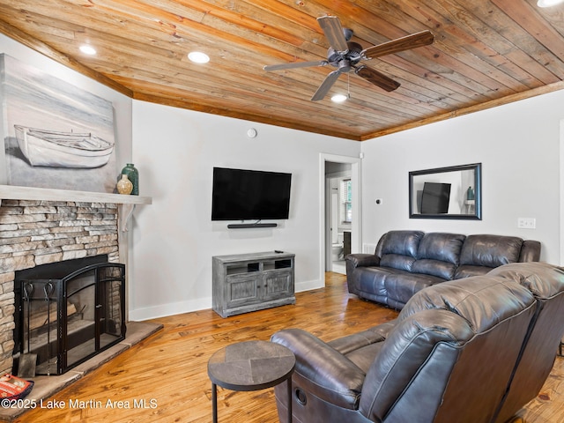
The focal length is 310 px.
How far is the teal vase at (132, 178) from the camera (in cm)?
323.6
